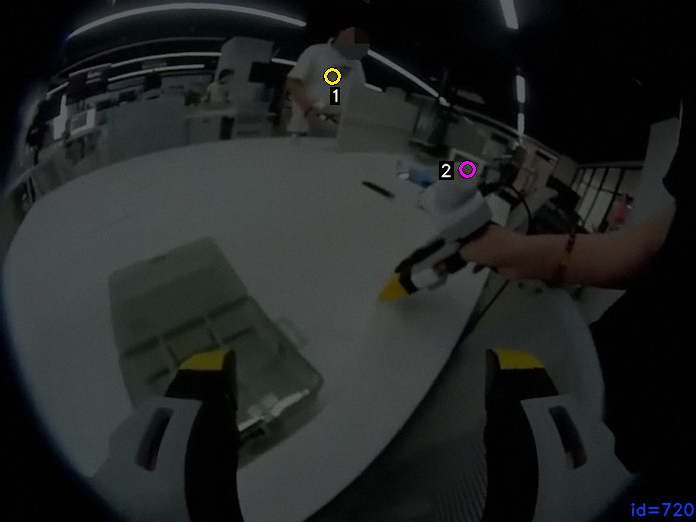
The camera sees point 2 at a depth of 21.1 cm.
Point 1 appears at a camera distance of 116.1 cm.
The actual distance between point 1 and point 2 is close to 144.2 cm.
